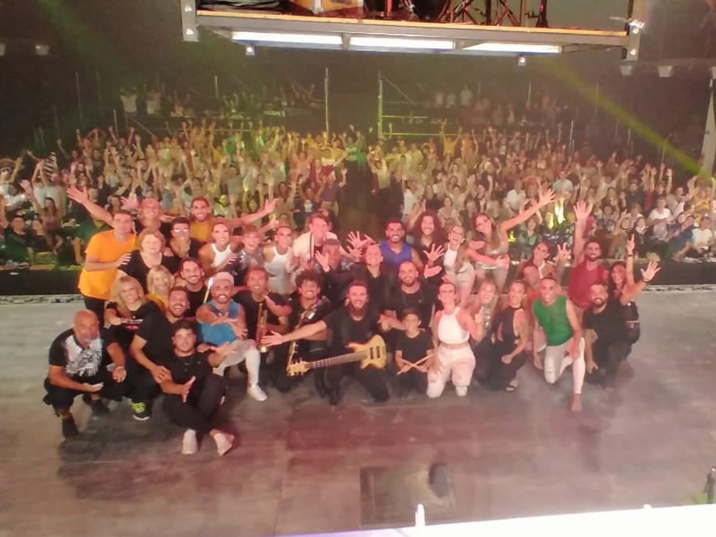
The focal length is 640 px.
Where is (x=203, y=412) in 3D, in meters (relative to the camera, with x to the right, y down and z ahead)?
(-1.17, 1.10, 4.96)

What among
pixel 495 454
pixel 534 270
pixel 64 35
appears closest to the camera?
pixel 495 454

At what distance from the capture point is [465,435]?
506cm

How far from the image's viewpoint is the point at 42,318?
7.46m

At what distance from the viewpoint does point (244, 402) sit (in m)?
5.57

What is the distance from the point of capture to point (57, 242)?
7971 mm

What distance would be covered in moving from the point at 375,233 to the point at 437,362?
294cm

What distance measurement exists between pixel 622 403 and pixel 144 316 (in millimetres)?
4077

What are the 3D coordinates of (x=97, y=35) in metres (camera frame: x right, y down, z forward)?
(-2.95, -2.66, 7.48)

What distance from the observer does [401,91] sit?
7.78m

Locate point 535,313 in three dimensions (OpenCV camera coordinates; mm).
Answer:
(1561, 396, 5523)

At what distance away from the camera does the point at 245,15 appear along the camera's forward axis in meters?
3.81

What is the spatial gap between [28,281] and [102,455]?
13.1 feet

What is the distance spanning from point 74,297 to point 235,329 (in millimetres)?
3684

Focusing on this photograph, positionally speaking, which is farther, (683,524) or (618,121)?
(618,121)

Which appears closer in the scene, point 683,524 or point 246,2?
point 683,524

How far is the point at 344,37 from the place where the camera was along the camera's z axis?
13.8 ft

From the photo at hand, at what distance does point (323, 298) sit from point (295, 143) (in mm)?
2932

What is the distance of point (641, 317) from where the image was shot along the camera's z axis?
750 cm

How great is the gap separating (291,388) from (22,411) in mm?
2205

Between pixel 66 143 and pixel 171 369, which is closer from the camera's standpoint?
pixel 171 369

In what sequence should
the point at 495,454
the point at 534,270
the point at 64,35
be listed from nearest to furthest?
the point at 495,454 < the point at 534,270 < the point at 64,35

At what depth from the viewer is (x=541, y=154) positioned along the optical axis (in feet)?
26.7
